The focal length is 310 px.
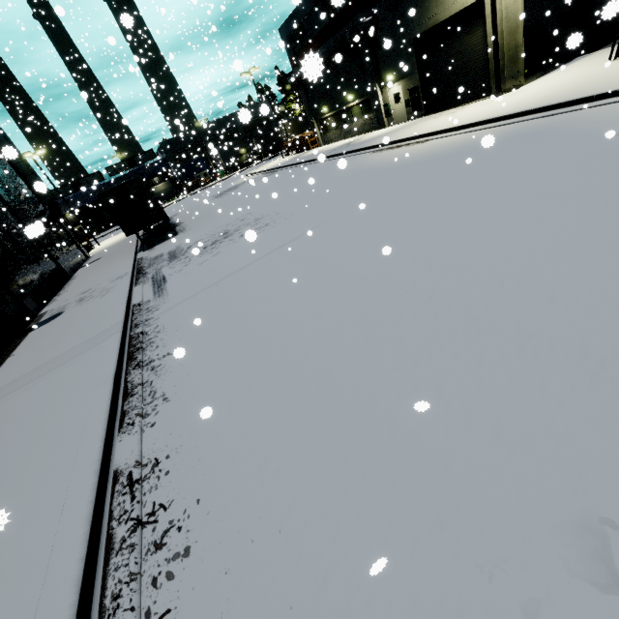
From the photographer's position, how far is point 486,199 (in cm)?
683

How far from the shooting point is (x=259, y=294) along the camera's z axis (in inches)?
282

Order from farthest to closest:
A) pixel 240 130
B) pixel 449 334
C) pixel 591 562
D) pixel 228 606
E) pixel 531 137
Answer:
pixel 240 130, pixel 531 137, pixel 449 334, pixel 228 606, pixel 591 562

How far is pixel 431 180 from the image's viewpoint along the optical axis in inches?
374

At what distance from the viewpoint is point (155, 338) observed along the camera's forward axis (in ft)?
24.1

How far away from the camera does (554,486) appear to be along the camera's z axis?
225 centimetres

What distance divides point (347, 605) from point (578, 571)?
1.46 metres

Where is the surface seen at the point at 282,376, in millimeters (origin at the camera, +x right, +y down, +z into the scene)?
(-377, 953, 4387)

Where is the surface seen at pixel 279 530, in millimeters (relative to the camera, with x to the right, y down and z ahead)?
(-266, 1932, 2705)

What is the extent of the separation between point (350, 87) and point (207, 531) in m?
32.3

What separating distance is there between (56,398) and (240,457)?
188 inches

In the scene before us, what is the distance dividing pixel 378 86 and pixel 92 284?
80.3ft

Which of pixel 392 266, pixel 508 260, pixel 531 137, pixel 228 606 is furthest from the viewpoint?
pixel 531 137

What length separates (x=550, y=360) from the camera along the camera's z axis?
3.07m

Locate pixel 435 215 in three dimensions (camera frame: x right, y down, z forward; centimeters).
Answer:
(292, -218, 715)

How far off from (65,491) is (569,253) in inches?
283

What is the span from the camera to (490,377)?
316 centimetres

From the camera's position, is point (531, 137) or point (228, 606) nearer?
point (228, 606)

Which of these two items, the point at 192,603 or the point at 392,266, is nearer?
the point at 192,603

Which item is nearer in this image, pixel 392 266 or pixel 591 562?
pixel 591 562

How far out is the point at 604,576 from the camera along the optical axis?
5.93 ft

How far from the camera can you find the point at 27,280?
15.5 metres

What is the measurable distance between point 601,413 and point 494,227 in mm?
4047
